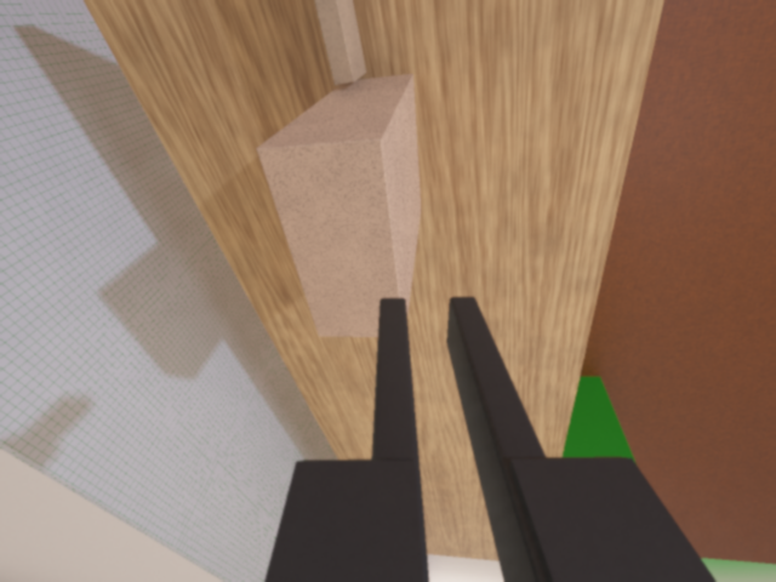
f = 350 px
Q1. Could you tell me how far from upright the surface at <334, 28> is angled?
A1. 90 degrees

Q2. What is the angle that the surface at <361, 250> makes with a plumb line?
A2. 90 degrees

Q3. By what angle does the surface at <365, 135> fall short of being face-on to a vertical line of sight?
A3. 89 degrees

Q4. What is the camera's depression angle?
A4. 50 degrees

